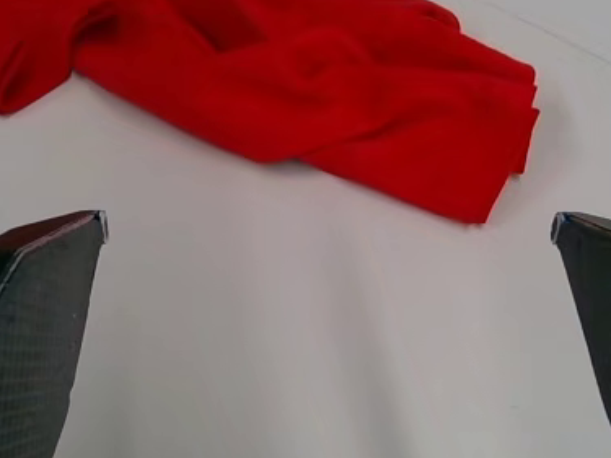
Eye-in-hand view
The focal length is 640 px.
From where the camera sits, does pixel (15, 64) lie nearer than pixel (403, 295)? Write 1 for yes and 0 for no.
0
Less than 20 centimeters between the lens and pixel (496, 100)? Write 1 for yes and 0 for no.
0
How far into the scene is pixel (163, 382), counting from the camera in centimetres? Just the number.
20.4
